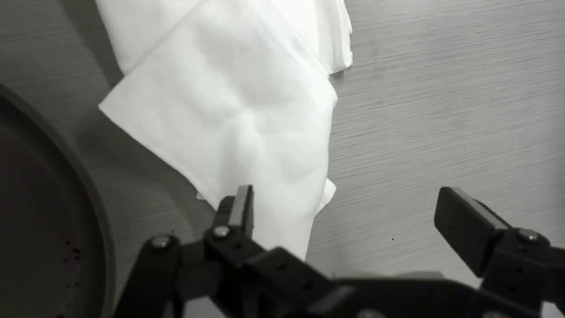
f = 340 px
Which sits closer to the camera, the spot at pixel 51,163 or the spot at pixel 554,88, in this frame?
=> The spot at pixel 51,163.
Which lies at the greater depth: the spot at pixel 137,56 or the spot at pixel 483,162?
=> The spot at pixel 483,162.
Estimate the distance from the camera to the spot at pixel 205,181.
=> ~27 cm.
What's the z-distance of the spot at pixel 185,91 from the camera?
=> ~26 cm.
i need the depth for the spot at pixel 197,130
=> ~26 cm.
How much is the distance from the spot at pixel 197,130 to the spot at pixel 185,91?
=> ~3 cm.
